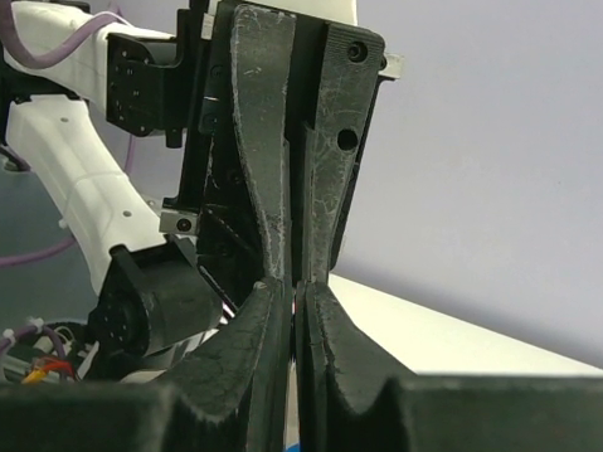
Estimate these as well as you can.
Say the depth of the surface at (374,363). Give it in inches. It's 3.6 inches away.
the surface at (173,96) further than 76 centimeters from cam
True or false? false
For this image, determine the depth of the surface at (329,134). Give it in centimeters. I'd say 18.6 centimeters.
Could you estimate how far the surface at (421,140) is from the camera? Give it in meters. Maybe 0.634 meters.
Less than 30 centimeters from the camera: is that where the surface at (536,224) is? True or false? false
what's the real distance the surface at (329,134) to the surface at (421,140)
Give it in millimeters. ~472 millimeters
